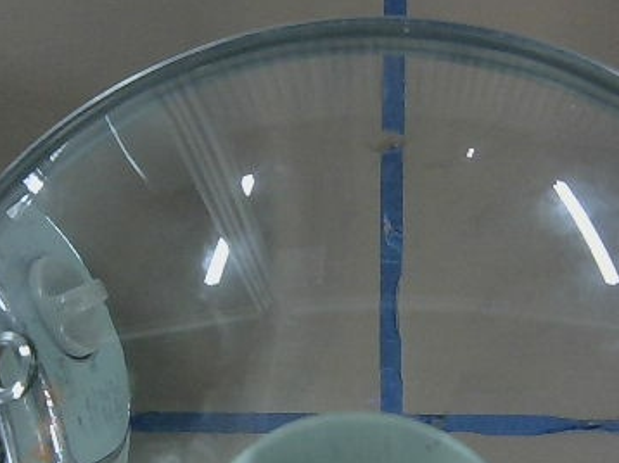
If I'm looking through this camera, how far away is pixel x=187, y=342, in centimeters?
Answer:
36.6 cm
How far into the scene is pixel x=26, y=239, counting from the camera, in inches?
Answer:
8.7 in
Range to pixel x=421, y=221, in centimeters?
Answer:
36.2 cm
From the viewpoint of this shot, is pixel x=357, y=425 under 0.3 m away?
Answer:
Yep
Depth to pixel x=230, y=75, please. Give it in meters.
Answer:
0.208 m
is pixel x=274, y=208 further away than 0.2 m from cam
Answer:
Yep
